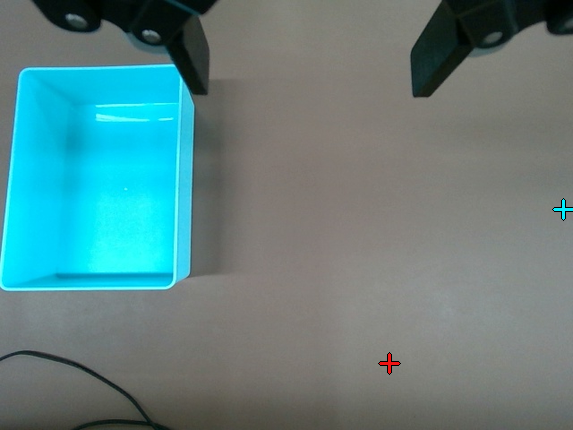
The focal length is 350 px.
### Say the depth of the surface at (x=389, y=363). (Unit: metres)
0.534m.

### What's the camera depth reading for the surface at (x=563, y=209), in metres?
0.558m.

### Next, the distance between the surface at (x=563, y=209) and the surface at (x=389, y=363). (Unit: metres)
0.377m.

